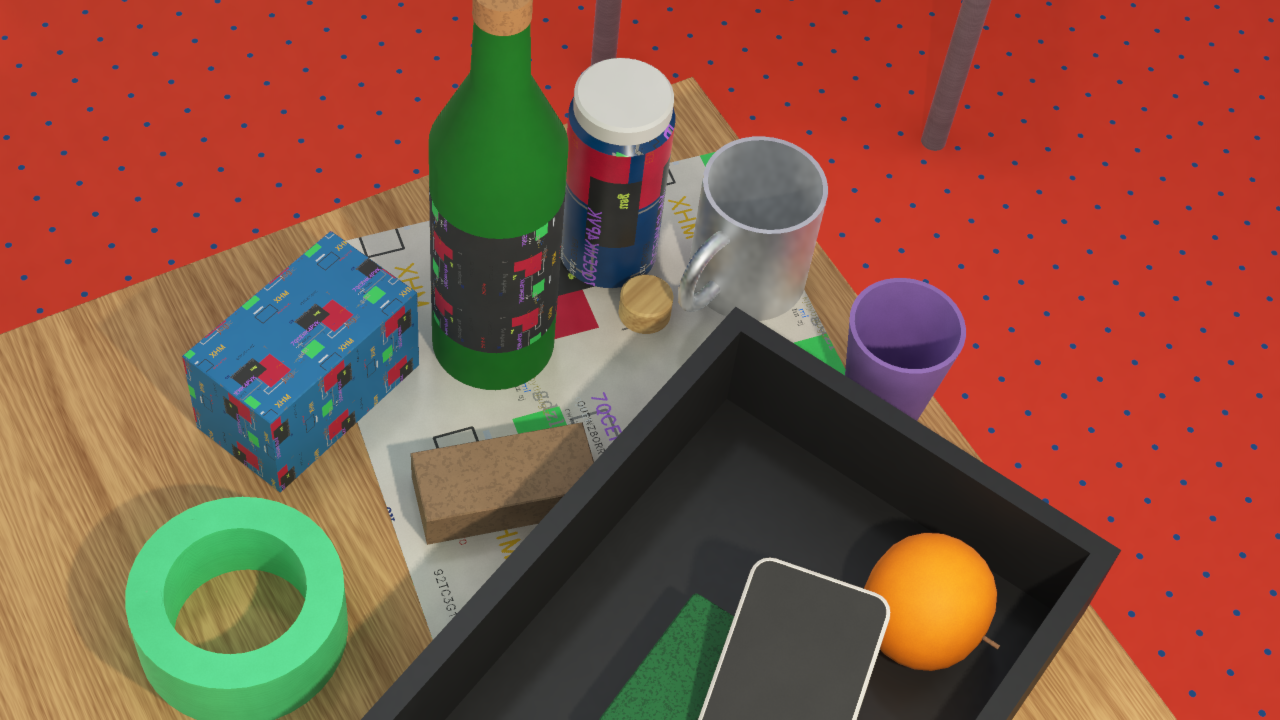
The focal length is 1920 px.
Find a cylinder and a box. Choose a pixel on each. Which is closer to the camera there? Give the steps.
Cylinder: at (645, 304), depth ≈ 119.4 cm
Box: at (303, 360), depth ≈ 108.3 cm
Comparison: 108.3 < 119.4
Closer to the camera: box
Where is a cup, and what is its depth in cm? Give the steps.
Position in the image: (903, 340)
Opposite edges: (867, 389), (932, 286)
Size in the image = √((932 - 867)² + (389 - 286)²) = 122 px
True size ≈ 7.4 cm
Depth = focal length × true size / size in the image = 1920 × 7.4 / 122 = 116.5 cm
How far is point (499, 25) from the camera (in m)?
0.95
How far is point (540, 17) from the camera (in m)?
2.21
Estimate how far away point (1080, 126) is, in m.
2.18
